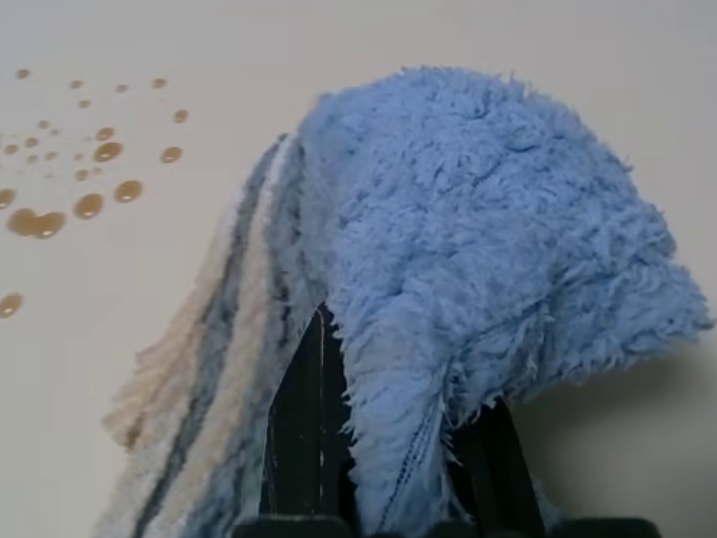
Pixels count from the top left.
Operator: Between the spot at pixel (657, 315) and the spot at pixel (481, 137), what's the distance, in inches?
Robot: The distance is about 1.5in.
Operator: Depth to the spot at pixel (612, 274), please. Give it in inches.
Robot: About 3.4in.
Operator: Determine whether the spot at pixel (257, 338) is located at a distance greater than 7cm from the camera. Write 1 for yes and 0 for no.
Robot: 1
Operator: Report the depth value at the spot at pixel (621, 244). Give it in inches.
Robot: 3.4in, roughly.
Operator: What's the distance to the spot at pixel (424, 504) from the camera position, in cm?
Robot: The camera is 7.3cm from the spot at pixel (424, 504).
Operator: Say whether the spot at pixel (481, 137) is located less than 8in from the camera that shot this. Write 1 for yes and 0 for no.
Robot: 1
